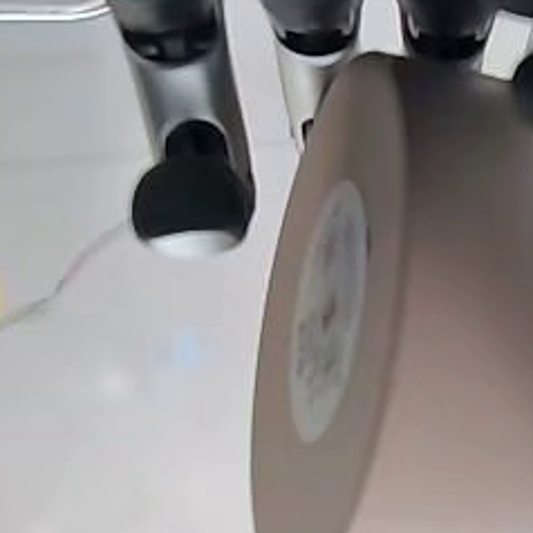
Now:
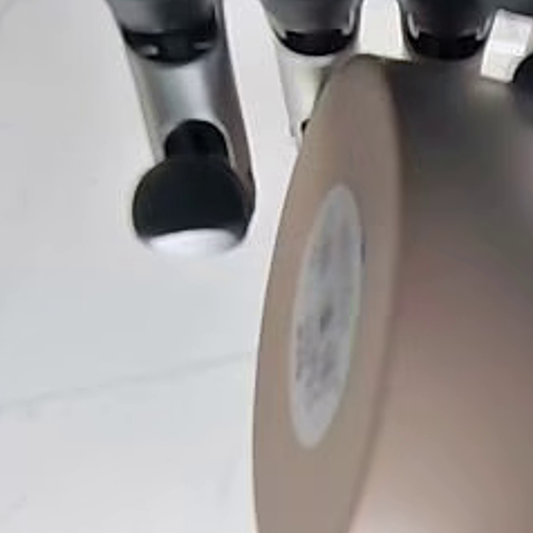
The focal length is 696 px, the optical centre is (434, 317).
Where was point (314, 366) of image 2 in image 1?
moved
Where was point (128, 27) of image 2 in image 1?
on the gripper
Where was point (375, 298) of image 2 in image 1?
moved
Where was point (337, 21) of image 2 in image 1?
on the gripper
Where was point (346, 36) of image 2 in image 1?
on the gripper
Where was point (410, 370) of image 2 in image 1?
moved
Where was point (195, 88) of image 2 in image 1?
on the gripper
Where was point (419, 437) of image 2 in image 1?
moved
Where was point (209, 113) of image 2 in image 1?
on the gripper
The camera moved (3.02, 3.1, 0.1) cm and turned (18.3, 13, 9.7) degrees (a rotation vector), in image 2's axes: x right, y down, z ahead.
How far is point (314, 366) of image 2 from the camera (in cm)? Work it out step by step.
In image 1: it moved, so can't triangulate
Estimated depth ~ 11.1 cm
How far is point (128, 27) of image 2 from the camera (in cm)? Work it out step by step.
In image 1: it moves with the camera, so can't triangulate
Estimated depth ~ 11.4 cm
